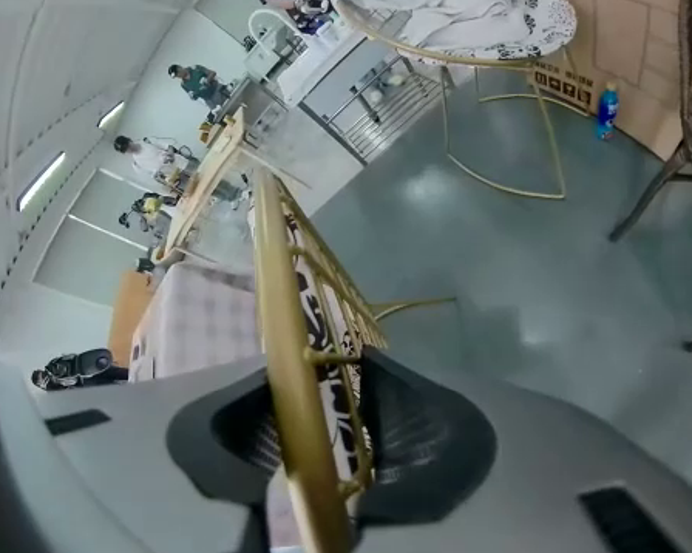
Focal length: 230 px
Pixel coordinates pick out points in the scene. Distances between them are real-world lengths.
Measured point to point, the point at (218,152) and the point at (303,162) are eighty-five centimetres apart.
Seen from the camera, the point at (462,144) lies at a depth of eighty-one centimetres.
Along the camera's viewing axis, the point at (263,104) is two hundred seventy centimetres out.
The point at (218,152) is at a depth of one hundred forty-eight centimetres.
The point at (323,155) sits one hundred ninety-one centimetres from the camera.
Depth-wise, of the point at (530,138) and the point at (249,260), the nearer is the point at (530,138).
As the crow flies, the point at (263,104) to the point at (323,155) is one hundred eighty-nine centimetres.
